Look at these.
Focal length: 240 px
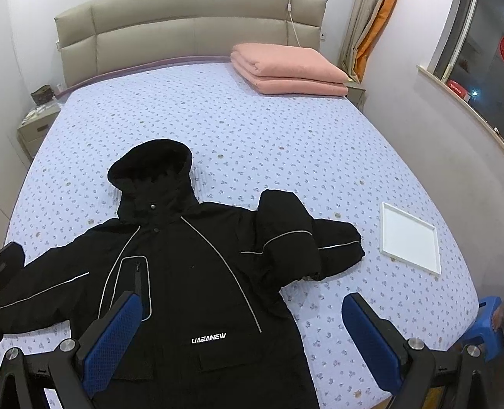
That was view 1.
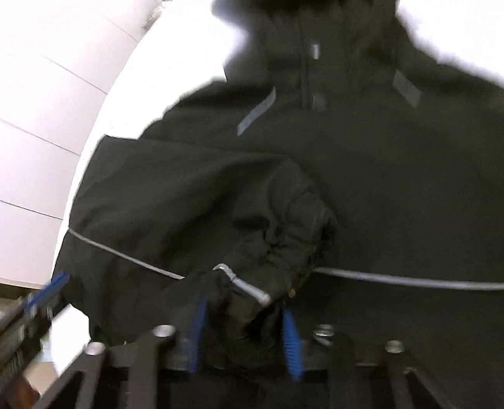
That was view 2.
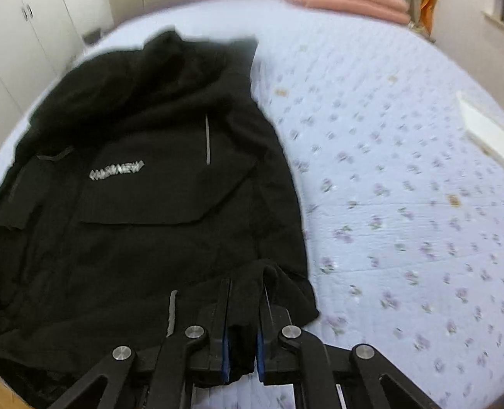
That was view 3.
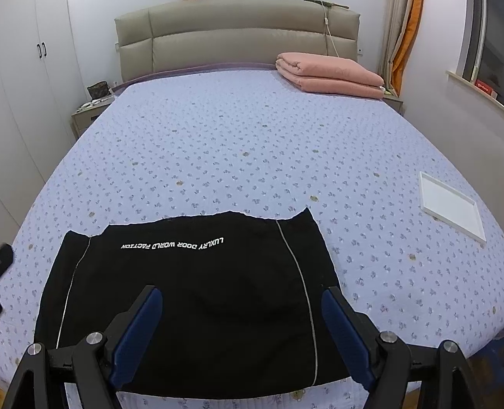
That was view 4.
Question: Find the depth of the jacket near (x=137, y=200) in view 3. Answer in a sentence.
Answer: Measured from the camera, the jacket near (x=137, y=200) in view 3 is 20.9cm away.

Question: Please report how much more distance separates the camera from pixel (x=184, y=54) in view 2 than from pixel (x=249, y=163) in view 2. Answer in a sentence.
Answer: Measured from the camera, pixel (x=184, y=54) in view 2 sits behind pixel (x=249, y=163) in view 2 by 21.7cm.

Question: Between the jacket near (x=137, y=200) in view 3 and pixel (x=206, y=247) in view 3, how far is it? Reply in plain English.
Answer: Straight-line distance, pixel (x=206, y=247) in view 3 to the jacket near (x=137, y=200) in view 3: 8.6cm.

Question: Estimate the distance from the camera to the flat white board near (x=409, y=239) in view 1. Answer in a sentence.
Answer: The flat white board near (x=409, y=239) in view 1 is at a depth of 70.2cm.

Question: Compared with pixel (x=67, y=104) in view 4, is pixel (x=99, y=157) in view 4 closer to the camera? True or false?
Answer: true

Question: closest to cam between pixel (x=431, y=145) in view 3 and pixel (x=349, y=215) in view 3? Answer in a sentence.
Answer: Between pixel (x=431, y=145) in view 3 and pixel (x=349, y=215) in view 3, the one that comes first in depth is pixel (x=349, y=215) in view 3.

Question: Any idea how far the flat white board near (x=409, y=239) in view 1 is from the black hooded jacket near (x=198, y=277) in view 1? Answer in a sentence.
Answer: The straight-line distance between the flat white board near (x=409, y=239) in view 1 and the black hooded jacket near (x=198, y=277) in view 1 is 70.6cm.

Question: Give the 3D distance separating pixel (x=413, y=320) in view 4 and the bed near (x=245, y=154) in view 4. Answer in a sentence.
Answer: Pixel (x=413, y=320) in view 4 and the bed near (x=245, y=154) in view 4 sit about 66.4cm from each other.

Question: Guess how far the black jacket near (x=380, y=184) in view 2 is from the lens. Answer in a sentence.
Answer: From where the picture was taken, the black jacket near (x=380, y=184) in view 2 is about 15.1cm away.

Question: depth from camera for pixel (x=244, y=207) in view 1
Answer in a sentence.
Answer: From the lens, pixel (x=244, y=207) in view 1 is about 69.3cm away.

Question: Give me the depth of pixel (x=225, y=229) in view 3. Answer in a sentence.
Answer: The z-distance from the camera to pixel (x=225, y=229) in view 3 is 19.4cm.

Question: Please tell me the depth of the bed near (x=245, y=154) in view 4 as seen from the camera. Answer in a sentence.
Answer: Measured from the camera, the bed near (x=245, y=154) in view 4 is 75.5cm away.

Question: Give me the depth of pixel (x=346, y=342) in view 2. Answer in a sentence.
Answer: Along the camera's viewing axis, pixel (x=346, y=342) in view 2 is 6.6cm out.

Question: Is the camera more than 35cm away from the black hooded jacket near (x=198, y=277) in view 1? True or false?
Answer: true

